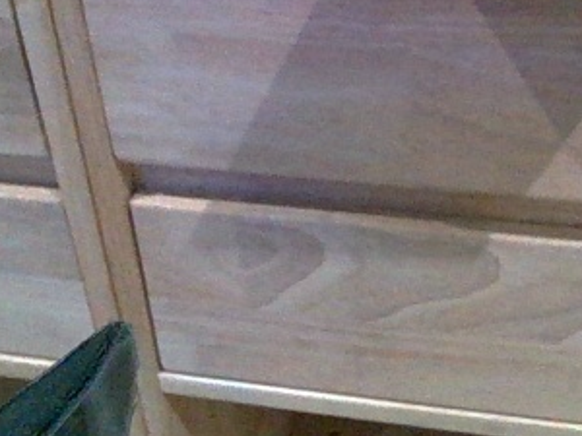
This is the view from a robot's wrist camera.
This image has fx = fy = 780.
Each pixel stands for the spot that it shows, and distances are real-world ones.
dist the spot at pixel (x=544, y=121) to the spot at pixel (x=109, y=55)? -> 21.7 centimeters
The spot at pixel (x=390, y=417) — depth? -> 49.4 centimeters
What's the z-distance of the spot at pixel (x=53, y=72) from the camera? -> 41.2 centimeters
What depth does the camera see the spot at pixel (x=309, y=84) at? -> 37.2 centimeters
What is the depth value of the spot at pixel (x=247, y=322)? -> 48.0 centimeters
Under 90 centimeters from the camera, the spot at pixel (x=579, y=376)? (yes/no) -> Yes
